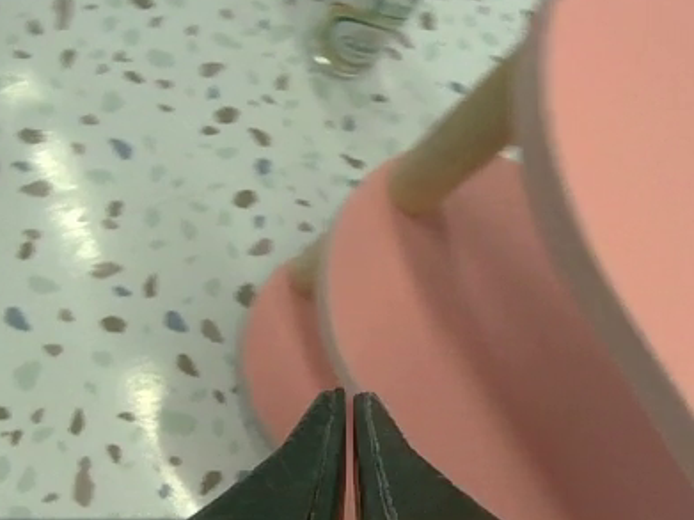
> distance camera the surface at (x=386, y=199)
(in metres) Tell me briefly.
I'd say 0.361 m.
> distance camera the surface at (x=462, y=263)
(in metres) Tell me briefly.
I'd say 0.366 m.
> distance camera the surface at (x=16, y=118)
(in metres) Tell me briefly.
I'd say 0.498 m.
